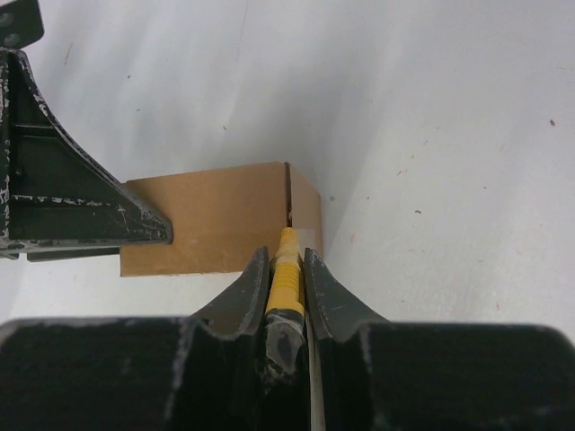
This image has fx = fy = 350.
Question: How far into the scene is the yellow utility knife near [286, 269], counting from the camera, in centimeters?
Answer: 11.7 cm.

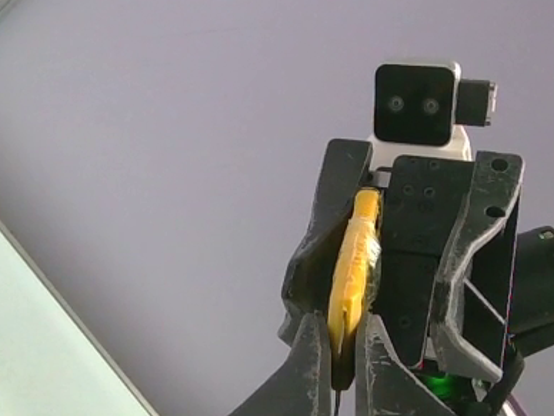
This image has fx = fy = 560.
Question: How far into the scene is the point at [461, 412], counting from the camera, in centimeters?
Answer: 31.5 cm.

